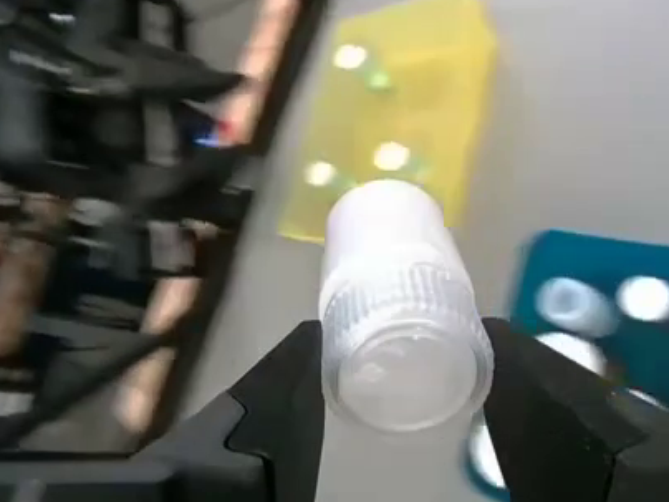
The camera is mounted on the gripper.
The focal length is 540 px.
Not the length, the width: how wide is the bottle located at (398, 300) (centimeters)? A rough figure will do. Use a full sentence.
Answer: The physical width of the bottle located at (398, 300) comes out to 3 centimeters.
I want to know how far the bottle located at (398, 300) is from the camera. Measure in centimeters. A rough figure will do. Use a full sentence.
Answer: The estimated depth of the bottle located at (398, 300) from the camera is 9 centimeters.
